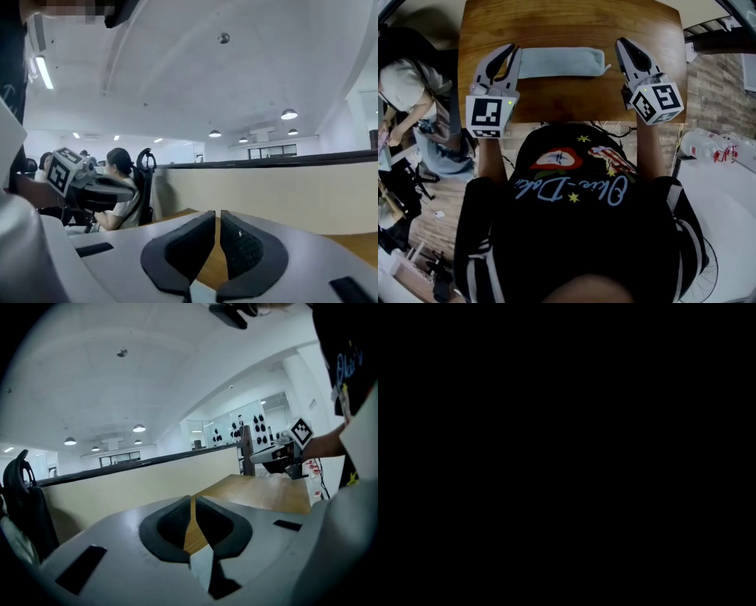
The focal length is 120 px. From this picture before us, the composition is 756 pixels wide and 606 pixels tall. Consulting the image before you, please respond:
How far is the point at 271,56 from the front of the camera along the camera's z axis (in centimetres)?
183.7

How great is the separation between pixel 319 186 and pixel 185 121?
5.12 metres

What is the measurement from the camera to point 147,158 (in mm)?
850

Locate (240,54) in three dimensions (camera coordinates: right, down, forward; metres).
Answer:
(1.044, -2.244, 2.054)

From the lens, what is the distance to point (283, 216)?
293 millimetres

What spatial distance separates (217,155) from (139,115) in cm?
434.6

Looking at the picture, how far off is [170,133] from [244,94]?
3.68 metres

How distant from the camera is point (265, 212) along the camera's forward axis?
0.35 m

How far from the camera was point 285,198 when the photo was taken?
299mm

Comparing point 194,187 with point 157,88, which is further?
point 157,88

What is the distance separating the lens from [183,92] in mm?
3589

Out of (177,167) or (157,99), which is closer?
(177,167)

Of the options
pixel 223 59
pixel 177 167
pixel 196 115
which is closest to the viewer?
pixel 177 167

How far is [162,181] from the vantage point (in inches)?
38.35

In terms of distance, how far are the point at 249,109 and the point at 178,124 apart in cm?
306.6

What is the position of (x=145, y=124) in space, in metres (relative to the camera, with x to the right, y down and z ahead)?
(-1.755, -1.054, 4.741)

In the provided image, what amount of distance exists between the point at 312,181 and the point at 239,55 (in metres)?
3.05

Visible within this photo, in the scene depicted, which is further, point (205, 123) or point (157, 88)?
point (205, 123)

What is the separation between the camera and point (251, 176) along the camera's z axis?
0.41 metres

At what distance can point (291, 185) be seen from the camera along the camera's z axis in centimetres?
28.7

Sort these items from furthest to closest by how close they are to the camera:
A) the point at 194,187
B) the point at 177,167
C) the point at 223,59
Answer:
the point at 223,59, the point at 177,167, the point at 194,187

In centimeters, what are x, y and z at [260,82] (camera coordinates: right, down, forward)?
(195.5, -204.1, 267.1)

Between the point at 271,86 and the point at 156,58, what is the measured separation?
3.23m
